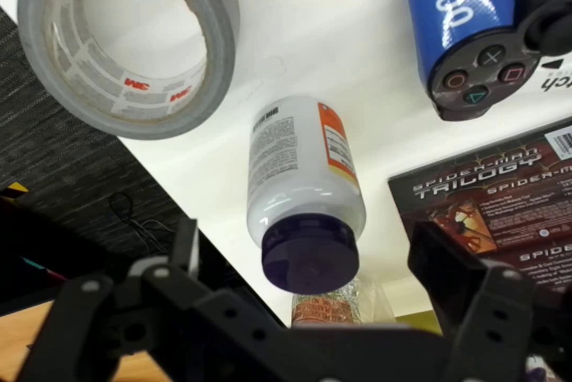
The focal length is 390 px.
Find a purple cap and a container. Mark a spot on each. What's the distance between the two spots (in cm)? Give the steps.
Purple cap: pixel (309, 250), depth ≈ 17.9 cm
Container: pixel (304, 198), depth ≈ 18.4 cm
Difference across the image ≈ 2.4 cm
Depth difference = 18.4 - 17.9 = 0.5 cm
Total distance = √(difference across the image² + depth difference²) = √(2.4² + 0.5²) = 2.5 cm
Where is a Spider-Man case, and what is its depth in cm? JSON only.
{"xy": [493, 194], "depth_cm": 24.4}
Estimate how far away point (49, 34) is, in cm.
19.1
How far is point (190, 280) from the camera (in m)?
0.110
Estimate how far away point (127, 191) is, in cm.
137.8
